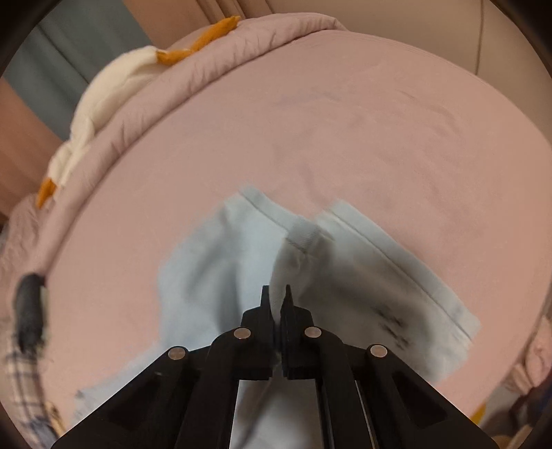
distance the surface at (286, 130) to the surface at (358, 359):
22.9 centimeters
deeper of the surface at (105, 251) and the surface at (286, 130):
the surface at (105, 251)
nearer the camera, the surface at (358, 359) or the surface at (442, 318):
the surface at (358, 359)
